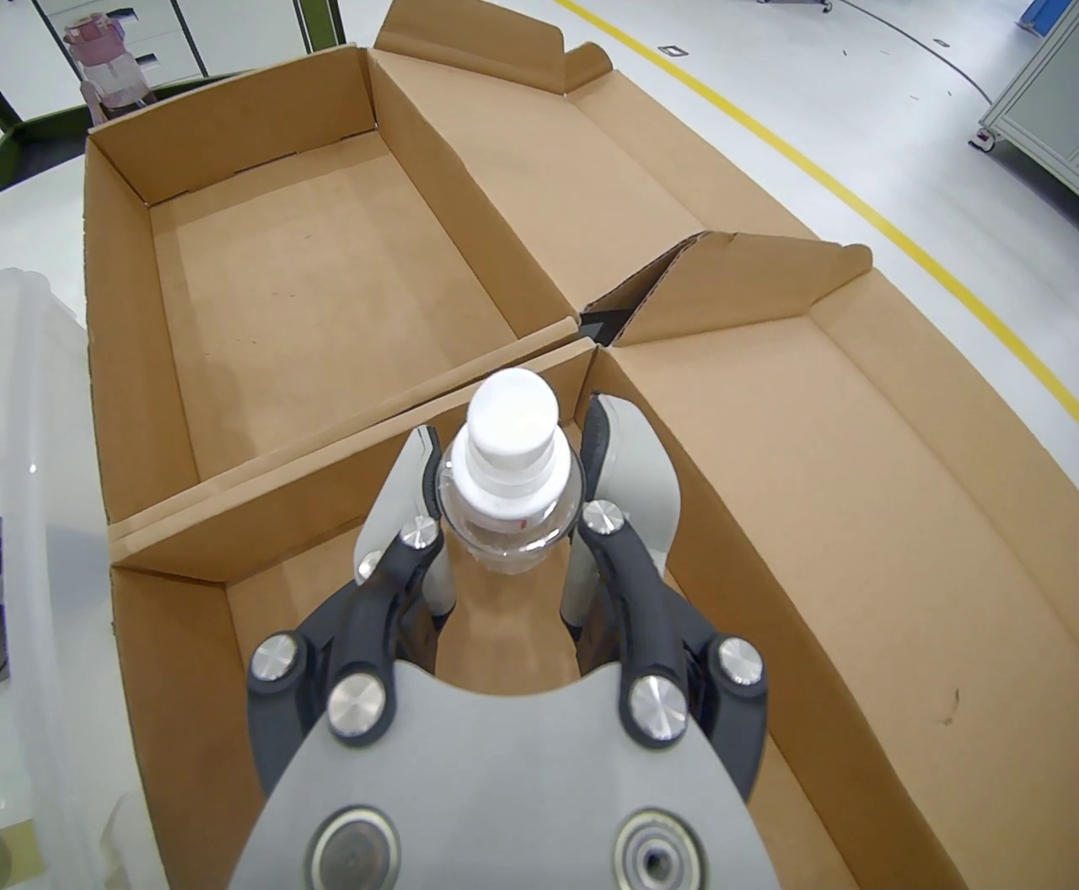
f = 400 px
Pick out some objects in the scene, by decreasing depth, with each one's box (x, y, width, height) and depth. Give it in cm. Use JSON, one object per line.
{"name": "grey metal cabinet", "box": [34, 0, 275, 87], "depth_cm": 115.5}
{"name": "open cardboard box", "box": [85, 0, 728, 534], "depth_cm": 28.6}
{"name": "open cardboard box", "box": [112, 234, 967, 653], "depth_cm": 17.2}

